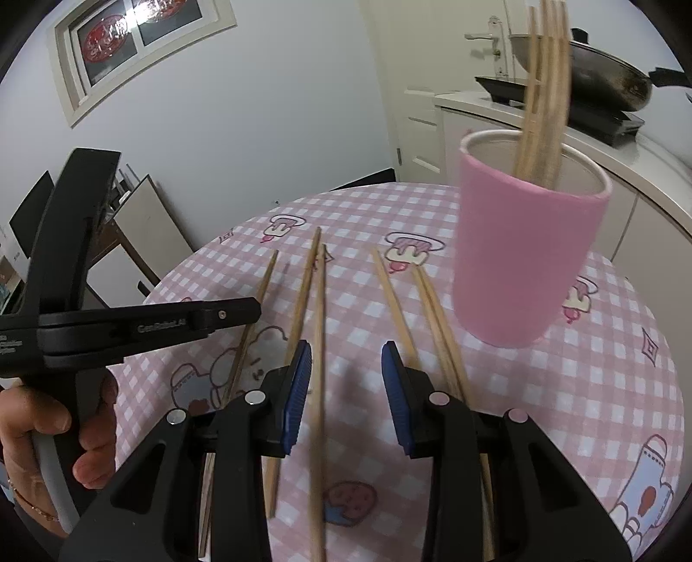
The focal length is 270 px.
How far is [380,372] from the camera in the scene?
15.4 centimetres

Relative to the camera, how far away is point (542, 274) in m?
0.095

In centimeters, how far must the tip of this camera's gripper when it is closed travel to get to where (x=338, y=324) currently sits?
5.7

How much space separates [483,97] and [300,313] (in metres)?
0.506

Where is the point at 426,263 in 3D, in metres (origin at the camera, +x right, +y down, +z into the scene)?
(0.065, -0.015, 0.205)

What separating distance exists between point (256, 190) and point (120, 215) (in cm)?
83.7

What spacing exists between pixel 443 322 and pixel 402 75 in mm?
1397

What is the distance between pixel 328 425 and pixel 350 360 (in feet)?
0.143

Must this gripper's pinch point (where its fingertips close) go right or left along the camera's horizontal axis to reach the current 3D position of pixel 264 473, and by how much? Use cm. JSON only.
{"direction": "left", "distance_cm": 4.7}

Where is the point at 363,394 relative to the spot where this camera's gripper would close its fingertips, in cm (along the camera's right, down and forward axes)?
(1.0, 3.0, 1.7)

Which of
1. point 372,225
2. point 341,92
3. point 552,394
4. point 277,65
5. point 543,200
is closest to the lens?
point 543,200

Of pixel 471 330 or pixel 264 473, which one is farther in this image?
pixel 471 330

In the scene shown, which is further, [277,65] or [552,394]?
[277,65]

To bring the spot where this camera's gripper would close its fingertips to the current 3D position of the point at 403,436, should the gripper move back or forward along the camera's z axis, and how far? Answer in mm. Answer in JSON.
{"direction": "back", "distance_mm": 58}

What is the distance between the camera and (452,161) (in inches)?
18.22

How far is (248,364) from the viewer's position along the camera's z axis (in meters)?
0.177

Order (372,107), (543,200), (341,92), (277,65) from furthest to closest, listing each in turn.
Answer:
(372,107) → (341,92) → (277,65) → (543,200)

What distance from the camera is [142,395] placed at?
0.562ft

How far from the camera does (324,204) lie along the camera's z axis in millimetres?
305

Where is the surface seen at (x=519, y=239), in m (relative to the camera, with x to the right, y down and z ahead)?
(0.071, -0.017, 0.090)

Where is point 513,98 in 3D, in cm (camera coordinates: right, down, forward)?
(27.5, -29.9, 29.2)

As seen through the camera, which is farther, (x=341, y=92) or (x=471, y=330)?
(x=341, y=92)

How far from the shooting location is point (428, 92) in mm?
967

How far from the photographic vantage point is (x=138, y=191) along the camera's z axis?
0.861 metres

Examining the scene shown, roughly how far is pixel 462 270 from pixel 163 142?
4.929ft

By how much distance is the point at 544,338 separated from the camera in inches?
5.37

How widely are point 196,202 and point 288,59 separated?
93.2cm
